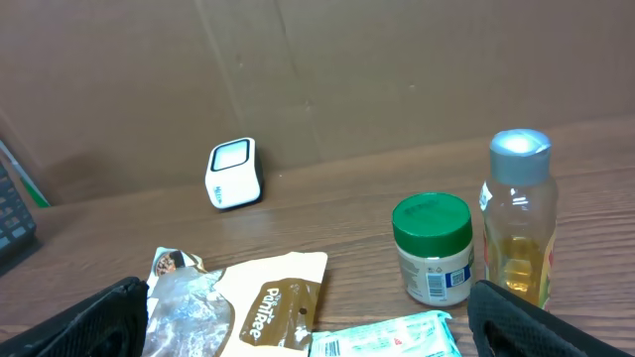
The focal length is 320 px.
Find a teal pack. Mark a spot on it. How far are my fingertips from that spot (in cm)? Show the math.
Where the fingertips would meet: pixel (314, 295), depth ≈ 9.5 cm
Teal pack: pixel (415, 335), depth ≈ 24.9 cm
Ahead = object depth - fingertip depth = 24.9 - 9.5 = 15.4 cm
Right of the fingertips ≈ 7.8 cm
Down from the fingertips ≈ 8.9 cm
Total distance = √(ahead² + right² + down²) = √(15.4² + 7.8² + 8.9²) = 19.4 cm
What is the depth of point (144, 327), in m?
0.090
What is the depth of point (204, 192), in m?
0.671
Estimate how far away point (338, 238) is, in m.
0.415
